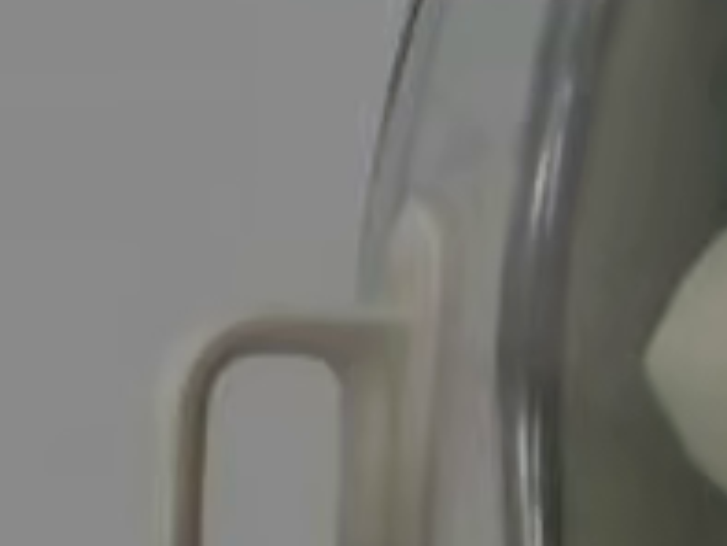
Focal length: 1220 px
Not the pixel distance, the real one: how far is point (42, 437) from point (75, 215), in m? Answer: 0.099 m
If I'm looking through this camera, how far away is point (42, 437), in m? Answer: 0.517 m
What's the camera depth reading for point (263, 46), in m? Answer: 0.533 m
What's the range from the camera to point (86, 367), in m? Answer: 0.522 m
